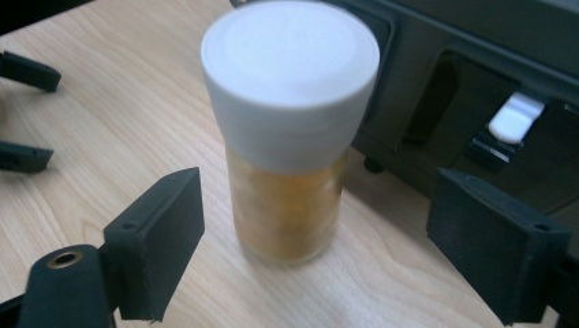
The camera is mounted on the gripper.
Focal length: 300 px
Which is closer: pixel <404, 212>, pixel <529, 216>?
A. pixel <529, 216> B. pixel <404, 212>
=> A
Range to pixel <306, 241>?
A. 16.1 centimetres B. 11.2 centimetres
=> A
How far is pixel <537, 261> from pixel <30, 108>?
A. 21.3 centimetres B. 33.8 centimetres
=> B
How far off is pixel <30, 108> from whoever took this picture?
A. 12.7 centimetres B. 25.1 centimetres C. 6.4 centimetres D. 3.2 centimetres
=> B
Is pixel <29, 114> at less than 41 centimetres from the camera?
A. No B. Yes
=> B
